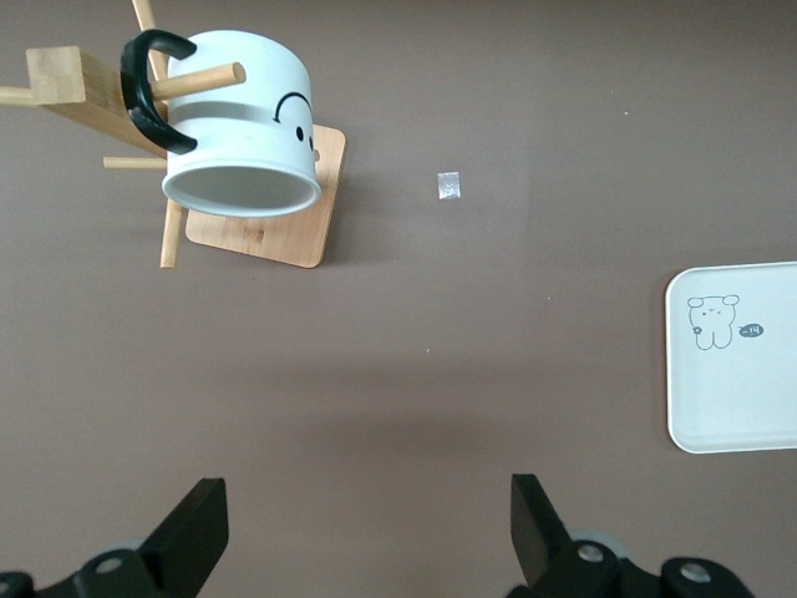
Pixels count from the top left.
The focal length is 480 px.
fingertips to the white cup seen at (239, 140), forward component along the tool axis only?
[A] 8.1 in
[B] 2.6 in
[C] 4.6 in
[C] 4.6 in

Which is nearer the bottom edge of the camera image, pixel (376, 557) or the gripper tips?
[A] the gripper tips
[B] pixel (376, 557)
[B] pixel (376, 557)

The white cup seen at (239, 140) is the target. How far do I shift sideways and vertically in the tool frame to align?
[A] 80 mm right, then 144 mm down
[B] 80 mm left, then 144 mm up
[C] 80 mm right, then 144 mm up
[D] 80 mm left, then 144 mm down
[B] 80 mm left, then 144 mm up

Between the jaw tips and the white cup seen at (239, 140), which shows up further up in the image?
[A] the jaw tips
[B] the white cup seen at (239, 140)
[B] the white cup seen at (239, 140)

